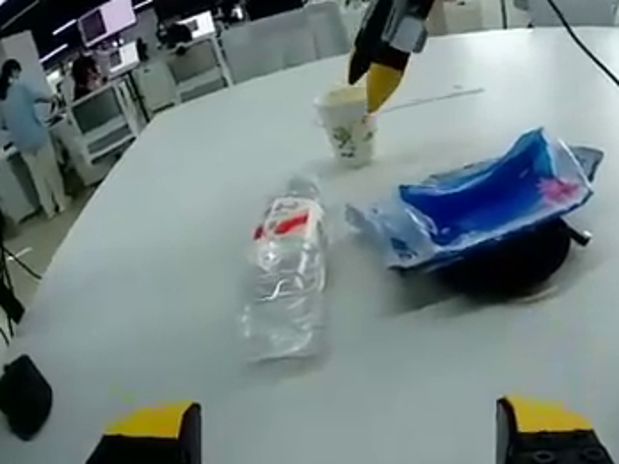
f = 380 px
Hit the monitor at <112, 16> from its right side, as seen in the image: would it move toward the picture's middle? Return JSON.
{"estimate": "no"}
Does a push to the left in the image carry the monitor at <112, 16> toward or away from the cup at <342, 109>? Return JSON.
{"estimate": "away from"}
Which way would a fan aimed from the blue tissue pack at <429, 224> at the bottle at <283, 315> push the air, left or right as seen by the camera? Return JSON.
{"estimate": "left"}
